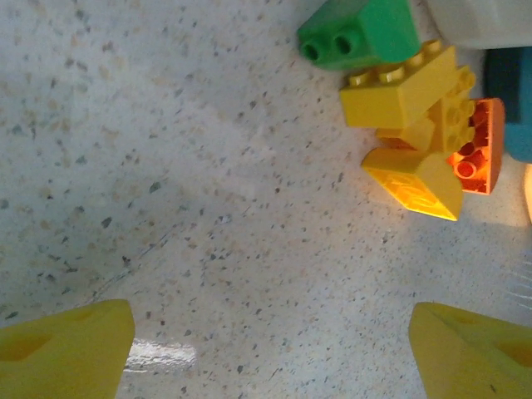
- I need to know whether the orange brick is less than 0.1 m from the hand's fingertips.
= nope
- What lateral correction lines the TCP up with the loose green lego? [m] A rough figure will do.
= right: 0.03
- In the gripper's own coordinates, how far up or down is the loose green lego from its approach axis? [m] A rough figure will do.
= up: 0.07
